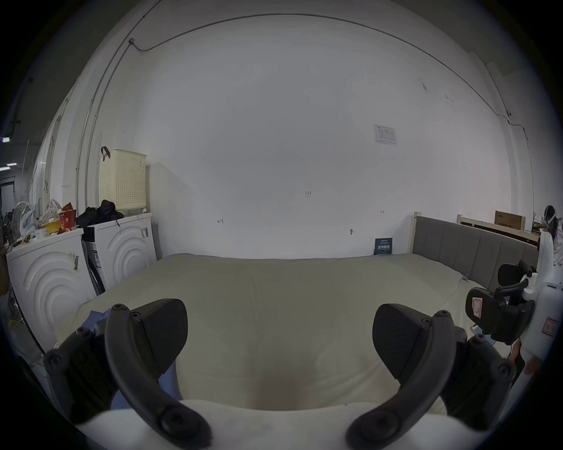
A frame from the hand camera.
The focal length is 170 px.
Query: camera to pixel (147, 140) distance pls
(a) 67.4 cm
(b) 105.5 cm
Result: b
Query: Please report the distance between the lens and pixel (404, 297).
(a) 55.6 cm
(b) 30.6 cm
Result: a
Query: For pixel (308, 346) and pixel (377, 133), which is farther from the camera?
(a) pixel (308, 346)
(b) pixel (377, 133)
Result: b
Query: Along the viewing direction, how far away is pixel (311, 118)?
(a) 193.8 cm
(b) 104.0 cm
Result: b
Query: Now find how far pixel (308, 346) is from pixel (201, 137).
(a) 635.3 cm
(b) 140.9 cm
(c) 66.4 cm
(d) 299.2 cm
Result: b
